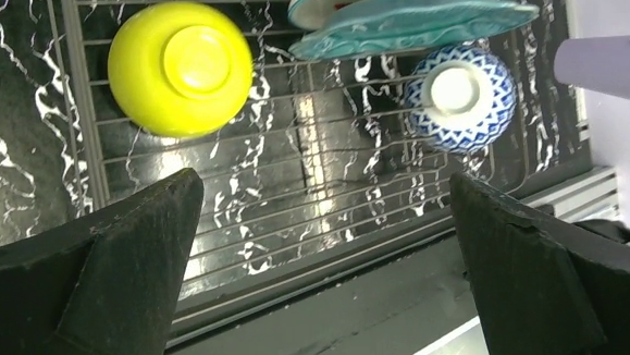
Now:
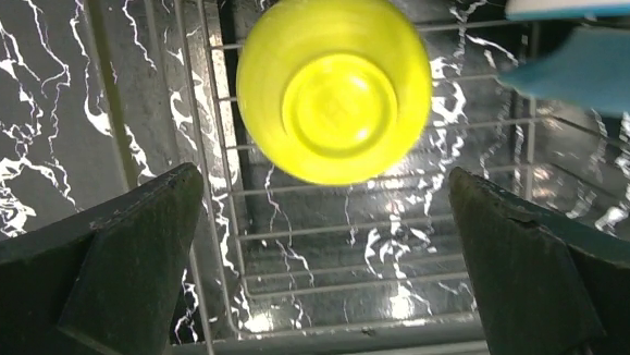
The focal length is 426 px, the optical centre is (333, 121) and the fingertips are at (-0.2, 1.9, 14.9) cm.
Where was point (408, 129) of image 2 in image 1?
[243, 80]
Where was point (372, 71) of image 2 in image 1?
[219, 36]
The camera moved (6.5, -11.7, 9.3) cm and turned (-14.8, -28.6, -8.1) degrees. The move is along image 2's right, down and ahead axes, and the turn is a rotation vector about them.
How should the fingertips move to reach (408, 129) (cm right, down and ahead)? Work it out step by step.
Match in image 1: (243, 80)
Lens distortion: small
Corrected for the turn = (243, 80) rotated by (14.8, 28.6, 8.1) degrees = (478, -39)
Parallax in y = -39 - 129 = -168 px
Pixels from centre = -39 - 121 = -160 px
Depth = (focal length · move down - pixels from centre · move ahead) / parallax = (426 · (-11.7) - (-160) · 9.3) / (-168) = (-4984.2 - (-1488)) / (-168) = -3496.2 / (-168) = 20.8 cm
Right of the camera = (x - centre x) · depth / focal length = (408 - 333) · 20.8 / 426 = 3.7 cm
Down from the camera = (y - centre y) · depth / focal length = (129 - 121) · 20.8 / 426 = 0.4 cm
From the fingertips = (right, down, depth) - fingertips = (3.7, 0.4, 20.8) - (-0.2, 1.9, 14.9) = (3.9, -1.5, 5.9) cm
Would the fingertips close on that exact spot? no
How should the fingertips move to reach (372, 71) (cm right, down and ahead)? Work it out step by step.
Match in image 1: (219, 36)
Lens distortion: small
Corrected for the turn = (219, 36) rotated by (14.8, 28.6, 8.1) degrees = (460, -91)
Parallax in y = -91 - 71 = -162 px
Pixels from centre = -91 - 121 = -212 px
Depth = (focal length · move down - pixels from centre · move ahead) / parallax = (426 · (-11.7) - (-212) · 9.3) / (-162) = (-4984.2 - (-1971.6)) / (-162) = -3012.6 / (-162) = 18.6 cm
Right of the camera = (x - centre x) · depth / focal length = (372 - 333) · 18.6 / 426 = 1.7 cm
Down from the camera = (y - centre y) · depth / focal length = (71 - 121) · 18.6 / 426 = -2.2 cm
From the fingertips = (right, down, depth) - fingertips = (1.7, -2.2, 18.6) - (-0.2, 1.9, 14.9) = (1.9, -4.1, 3.7) cm
Would the fingertips close on that exact spot? no
